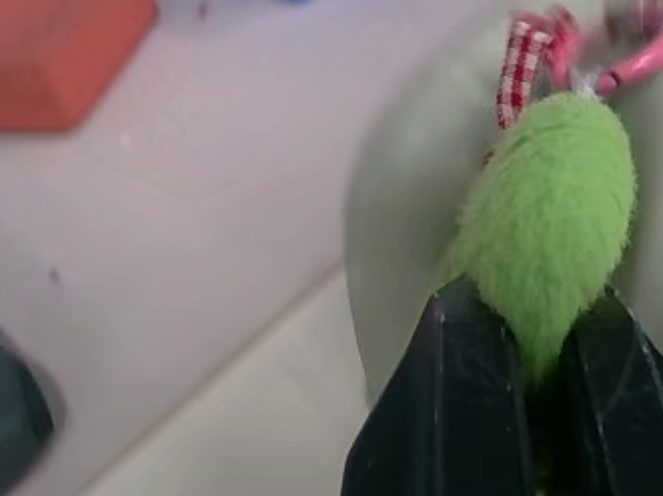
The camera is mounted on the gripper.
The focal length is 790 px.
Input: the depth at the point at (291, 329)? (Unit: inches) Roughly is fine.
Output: 12in
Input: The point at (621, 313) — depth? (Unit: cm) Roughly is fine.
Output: 8cm
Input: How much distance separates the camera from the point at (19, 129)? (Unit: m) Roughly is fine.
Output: 0.44m
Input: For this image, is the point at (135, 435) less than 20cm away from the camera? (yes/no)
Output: no
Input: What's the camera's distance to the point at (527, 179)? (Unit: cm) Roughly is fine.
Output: 8cm
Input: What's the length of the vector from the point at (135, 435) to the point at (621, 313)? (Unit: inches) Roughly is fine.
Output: 10in
